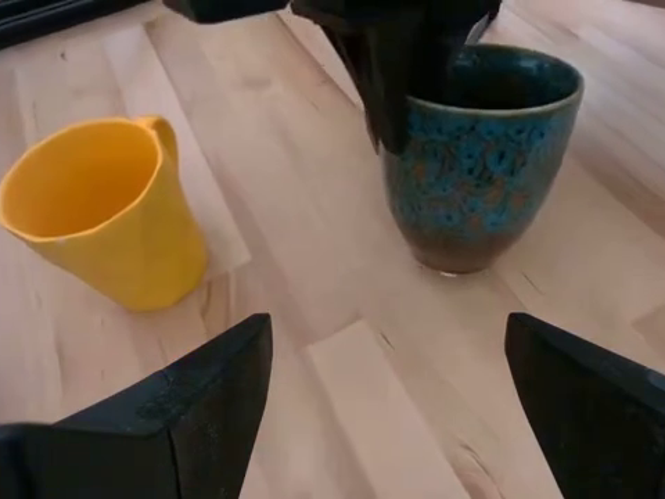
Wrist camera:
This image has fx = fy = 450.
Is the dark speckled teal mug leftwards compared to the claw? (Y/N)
N.
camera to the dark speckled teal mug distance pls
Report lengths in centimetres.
21.1
